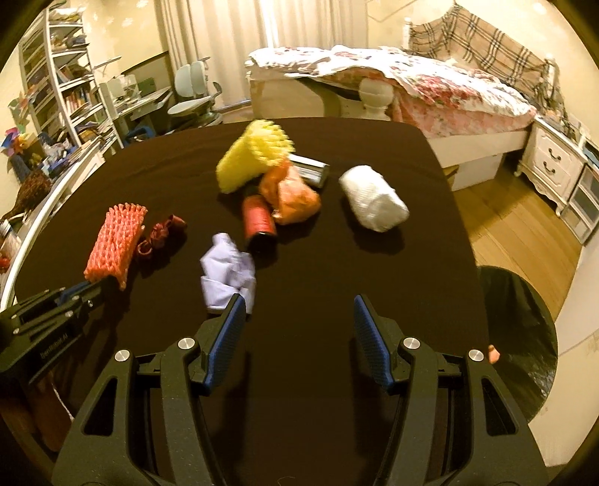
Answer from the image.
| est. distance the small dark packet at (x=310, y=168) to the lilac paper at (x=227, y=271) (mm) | 129 |
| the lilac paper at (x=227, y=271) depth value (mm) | 148 |
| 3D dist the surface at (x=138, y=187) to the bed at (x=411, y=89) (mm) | 659 |
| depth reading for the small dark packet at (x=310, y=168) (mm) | 217 |
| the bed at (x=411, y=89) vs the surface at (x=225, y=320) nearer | surface at (x=225, y=320) |
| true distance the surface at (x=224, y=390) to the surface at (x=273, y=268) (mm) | 95 |
